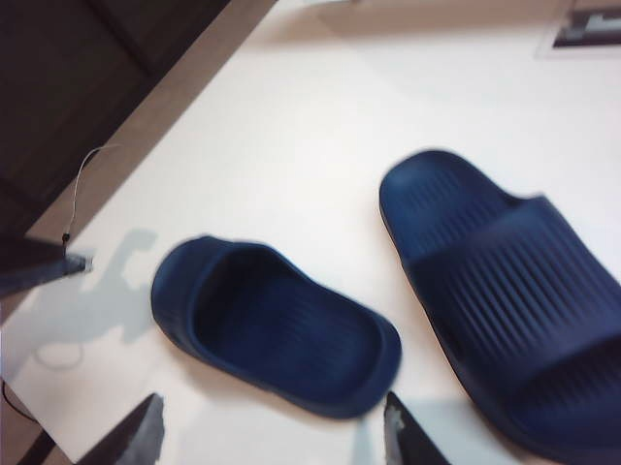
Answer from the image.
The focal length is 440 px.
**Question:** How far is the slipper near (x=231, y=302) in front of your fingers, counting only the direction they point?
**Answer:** 24.8 centimetres.

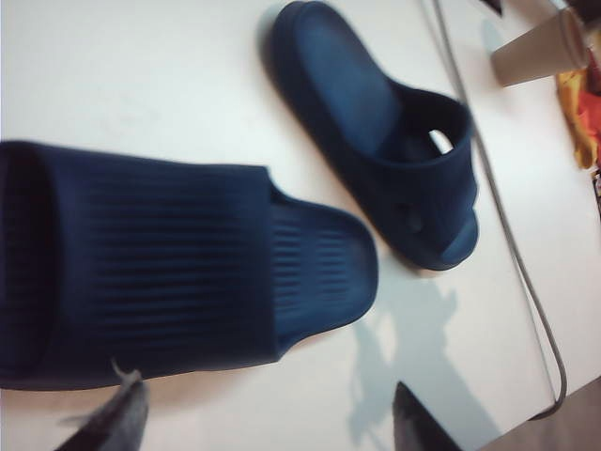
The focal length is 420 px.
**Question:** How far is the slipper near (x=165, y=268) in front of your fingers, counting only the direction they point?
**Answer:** 8.0 centimetres.

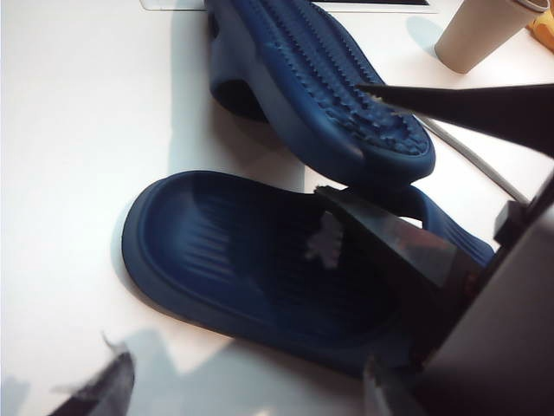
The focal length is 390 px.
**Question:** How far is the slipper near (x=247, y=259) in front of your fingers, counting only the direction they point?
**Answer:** 12.1 centimetres.

